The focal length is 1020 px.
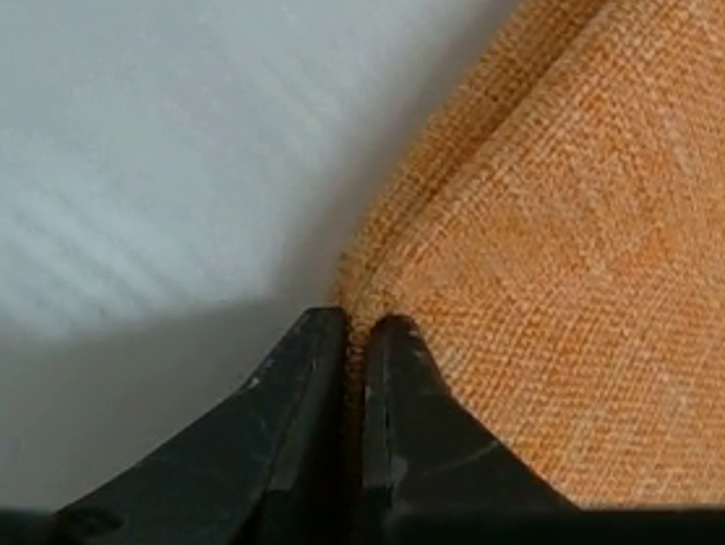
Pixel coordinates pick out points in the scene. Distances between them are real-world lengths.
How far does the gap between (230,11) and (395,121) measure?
0.099 ft

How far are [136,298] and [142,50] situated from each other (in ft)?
0.109

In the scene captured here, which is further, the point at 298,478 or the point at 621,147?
the point at 621,147

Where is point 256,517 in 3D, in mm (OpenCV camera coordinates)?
(-8, 18, 78)

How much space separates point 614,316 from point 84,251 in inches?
3.16

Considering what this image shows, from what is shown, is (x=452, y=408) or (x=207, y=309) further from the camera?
(x=207, y=309)

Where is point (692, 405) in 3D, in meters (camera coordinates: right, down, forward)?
(0.057, 0.023, 0.173)

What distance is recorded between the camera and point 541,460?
15.6cm

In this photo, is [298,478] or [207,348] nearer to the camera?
[298,478]

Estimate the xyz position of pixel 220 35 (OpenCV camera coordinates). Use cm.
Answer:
(-2.0, -3.3, 14.3)

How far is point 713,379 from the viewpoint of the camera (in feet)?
0.577

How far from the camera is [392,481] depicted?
86 mm

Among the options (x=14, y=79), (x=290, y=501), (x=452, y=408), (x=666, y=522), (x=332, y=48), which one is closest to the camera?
(x=666, y=522)

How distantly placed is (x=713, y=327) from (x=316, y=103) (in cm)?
7.9

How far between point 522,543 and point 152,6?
118 millimetres

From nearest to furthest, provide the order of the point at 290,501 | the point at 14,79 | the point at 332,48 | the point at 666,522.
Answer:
the point at 666,522 < the point at 290,501 < the point at 14,79 < the point at 332,48

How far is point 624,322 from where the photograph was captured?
161 millimetres

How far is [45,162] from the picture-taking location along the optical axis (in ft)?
0.434

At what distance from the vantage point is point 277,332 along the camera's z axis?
14.8 cm

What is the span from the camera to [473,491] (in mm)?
84

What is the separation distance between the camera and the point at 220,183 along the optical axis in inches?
5.67

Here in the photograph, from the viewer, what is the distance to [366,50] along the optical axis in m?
0.155

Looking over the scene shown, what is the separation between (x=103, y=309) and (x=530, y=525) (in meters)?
0.109
